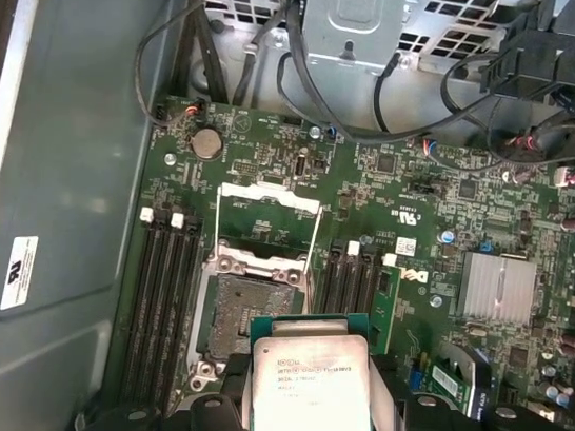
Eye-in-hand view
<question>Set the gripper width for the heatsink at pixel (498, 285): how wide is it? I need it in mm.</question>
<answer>46</answer>
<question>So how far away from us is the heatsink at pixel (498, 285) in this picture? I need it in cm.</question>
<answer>27.0</answer>
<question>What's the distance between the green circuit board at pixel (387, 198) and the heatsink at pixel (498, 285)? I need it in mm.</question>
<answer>91</answer>
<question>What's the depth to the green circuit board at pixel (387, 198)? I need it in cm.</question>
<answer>28.5</answer>
